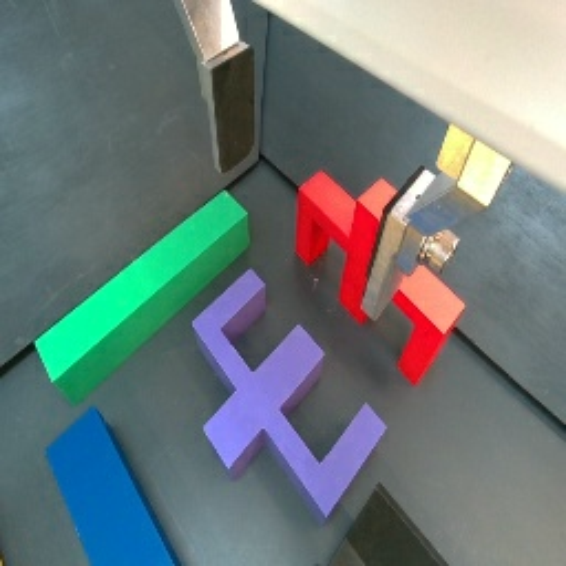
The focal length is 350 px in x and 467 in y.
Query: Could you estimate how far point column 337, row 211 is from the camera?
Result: 11.9 inches
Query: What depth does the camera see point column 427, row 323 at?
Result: 10.1 inches
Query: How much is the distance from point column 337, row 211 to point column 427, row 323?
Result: 4.1 inches
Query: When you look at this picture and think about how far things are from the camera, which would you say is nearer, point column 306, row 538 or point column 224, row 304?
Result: Point column 306, row 538
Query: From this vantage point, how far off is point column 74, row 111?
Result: 10.7 inches
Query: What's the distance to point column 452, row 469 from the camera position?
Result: 10.6 inches
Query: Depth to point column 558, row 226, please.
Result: 8.7 inches
